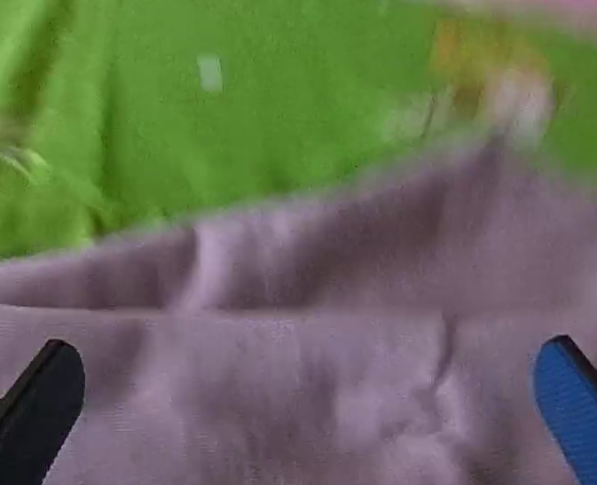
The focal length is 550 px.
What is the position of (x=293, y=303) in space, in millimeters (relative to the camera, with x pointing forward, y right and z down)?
(172, -2, 19)

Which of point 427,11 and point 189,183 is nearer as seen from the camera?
point 189,183

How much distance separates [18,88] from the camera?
221mm

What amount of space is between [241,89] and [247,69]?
18mm

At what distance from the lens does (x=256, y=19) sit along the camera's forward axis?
301 millimetres

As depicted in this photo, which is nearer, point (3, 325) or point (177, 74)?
point (3, 325)

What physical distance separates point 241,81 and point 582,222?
0.592 feet

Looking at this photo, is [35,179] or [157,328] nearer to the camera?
[157,328]

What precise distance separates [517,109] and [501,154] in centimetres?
9.4

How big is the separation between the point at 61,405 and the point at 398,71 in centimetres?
26.3

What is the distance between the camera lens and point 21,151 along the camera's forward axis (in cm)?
20.1

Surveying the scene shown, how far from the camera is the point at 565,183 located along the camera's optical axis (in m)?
0.25

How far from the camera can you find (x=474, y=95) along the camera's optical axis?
1.006ft

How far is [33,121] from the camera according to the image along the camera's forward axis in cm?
21.2

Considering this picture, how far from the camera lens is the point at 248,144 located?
0.23 m

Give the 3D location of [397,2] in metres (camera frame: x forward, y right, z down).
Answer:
(0.363, 0.071, -0.172)

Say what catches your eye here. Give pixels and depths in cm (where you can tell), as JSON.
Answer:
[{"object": "pale lilac pants", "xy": [315, 452]}, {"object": "green bedsheet", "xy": [137, 71], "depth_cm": 24.8}]

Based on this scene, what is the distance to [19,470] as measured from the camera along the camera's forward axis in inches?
3.19
